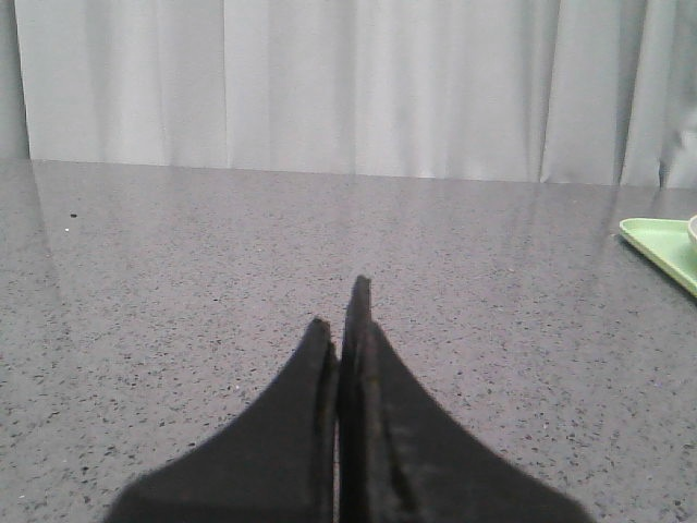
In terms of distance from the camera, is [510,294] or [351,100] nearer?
[510,294]

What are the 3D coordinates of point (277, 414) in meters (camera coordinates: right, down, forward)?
(-0.010, 0.025, 0.075)

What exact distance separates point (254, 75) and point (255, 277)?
15.96 inches

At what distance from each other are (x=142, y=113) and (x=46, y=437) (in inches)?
23.63

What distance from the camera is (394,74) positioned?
72.2 centimetres

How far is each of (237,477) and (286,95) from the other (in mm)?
720

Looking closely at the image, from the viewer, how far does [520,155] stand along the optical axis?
0.748 m

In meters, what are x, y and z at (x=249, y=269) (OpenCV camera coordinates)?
(-0.081, 0.026, 0.432)

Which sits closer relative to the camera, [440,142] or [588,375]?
[588,375]

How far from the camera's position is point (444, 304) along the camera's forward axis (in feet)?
1.256

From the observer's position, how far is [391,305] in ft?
1.242

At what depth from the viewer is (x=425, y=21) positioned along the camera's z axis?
698 mm

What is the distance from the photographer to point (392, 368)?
3.55 inches

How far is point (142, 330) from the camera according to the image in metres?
0.335

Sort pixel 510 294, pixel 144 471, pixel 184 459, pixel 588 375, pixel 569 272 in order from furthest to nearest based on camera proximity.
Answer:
pixel 569 272 → pixel 510 294 → pixel 588 375 → pixel 144 471 → pixel 184 459

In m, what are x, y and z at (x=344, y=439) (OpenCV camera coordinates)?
(-0.001, 0.036, 0.094)

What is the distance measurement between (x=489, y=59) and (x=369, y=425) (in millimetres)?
709

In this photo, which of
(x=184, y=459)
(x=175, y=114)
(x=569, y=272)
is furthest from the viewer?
(x=175, y=114)

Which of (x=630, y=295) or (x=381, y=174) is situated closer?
(x=630, y=295)

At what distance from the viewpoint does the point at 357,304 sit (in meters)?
0.121

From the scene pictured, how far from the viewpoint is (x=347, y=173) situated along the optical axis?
775mm

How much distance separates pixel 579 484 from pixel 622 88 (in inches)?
24.59

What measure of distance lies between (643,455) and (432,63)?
57.6 cm
